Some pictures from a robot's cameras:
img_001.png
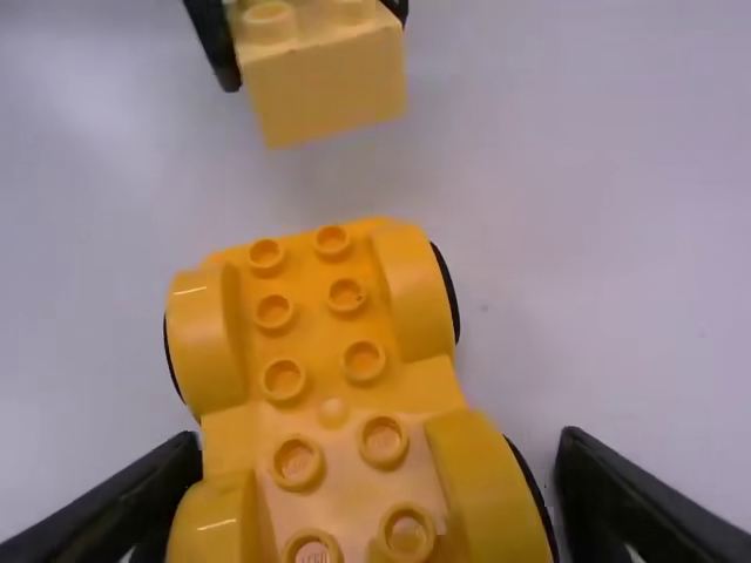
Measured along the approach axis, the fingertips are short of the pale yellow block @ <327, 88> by 3.2 centimetres.
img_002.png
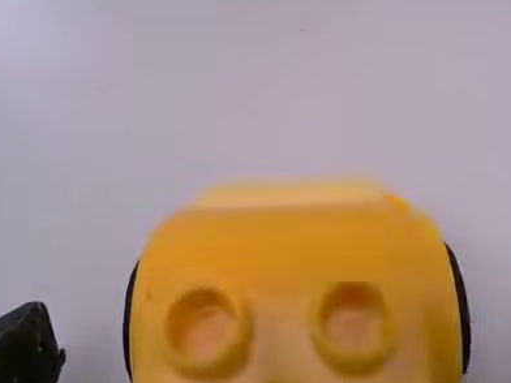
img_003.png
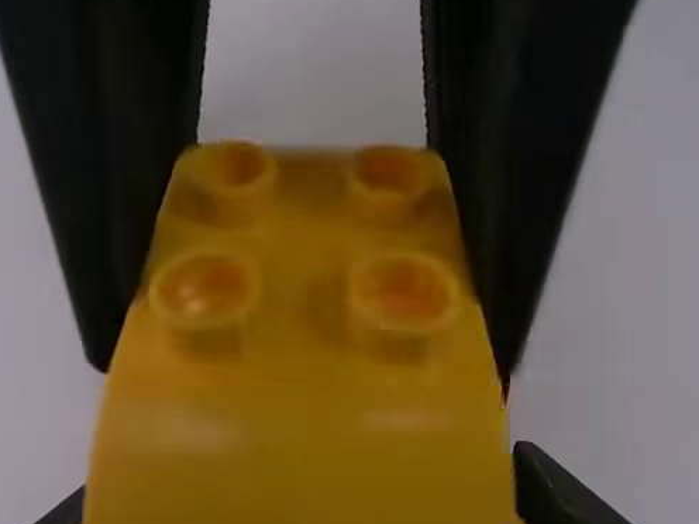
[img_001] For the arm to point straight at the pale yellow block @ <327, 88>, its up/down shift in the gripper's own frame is 6.8 centimetres up.
